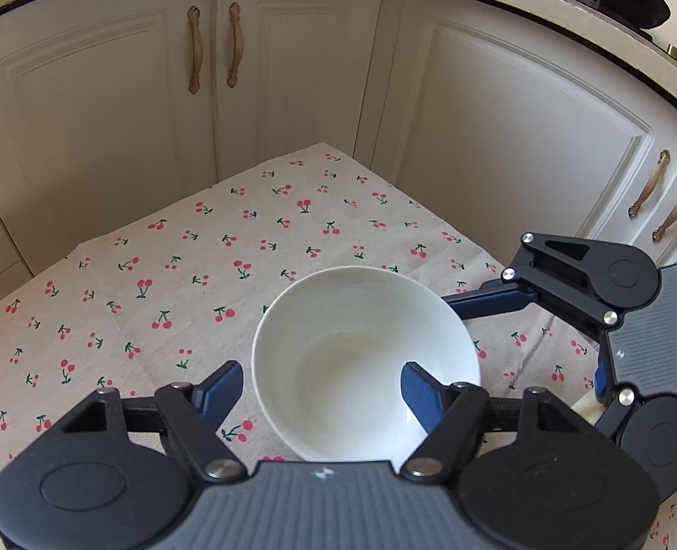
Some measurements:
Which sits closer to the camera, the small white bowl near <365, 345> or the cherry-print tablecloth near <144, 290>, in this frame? The small white bowl.
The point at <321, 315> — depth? Roughly 7.0 inches.
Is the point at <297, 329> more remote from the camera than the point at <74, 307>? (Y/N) N.
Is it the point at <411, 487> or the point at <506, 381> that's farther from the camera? The point at <506, 381>.
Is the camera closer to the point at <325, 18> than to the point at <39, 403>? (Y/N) N.
